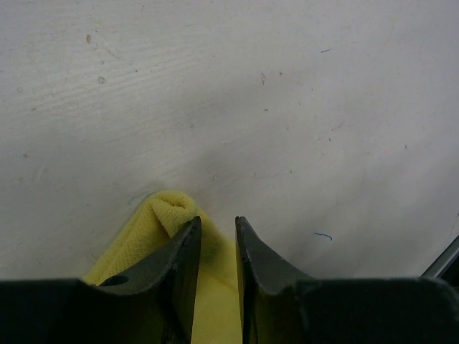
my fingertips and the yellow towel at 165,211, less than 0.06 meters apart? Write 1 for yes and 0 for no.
1
